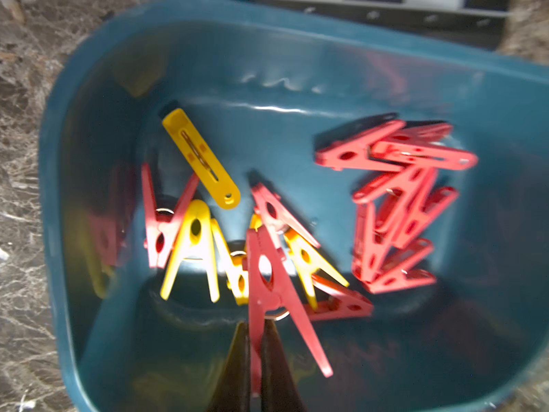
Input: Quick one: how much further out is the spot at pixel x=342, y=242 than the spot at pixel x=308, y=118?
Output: 1.1 inches
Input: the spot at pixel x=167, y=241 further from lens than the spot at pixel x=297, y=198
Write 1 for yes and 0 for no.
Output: 0
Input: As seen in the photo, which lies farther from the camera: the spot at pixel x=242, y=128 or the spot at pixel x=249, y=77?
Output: the spot at pixel x=242, y=128
